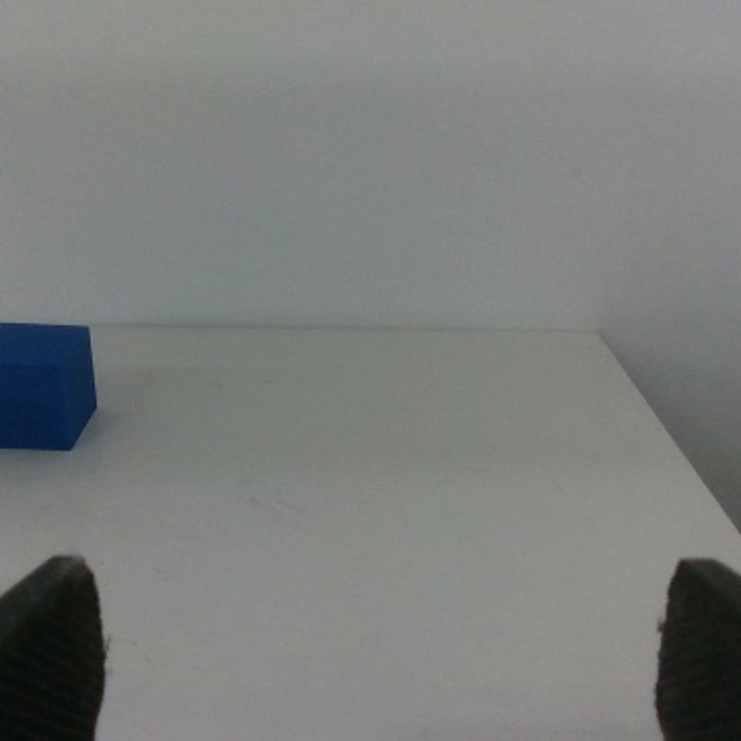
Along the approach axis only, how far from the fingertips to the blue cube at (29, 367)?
~34.4 centimeters
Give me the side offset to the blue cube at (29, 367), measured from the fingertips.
16.3 centimeters to the left
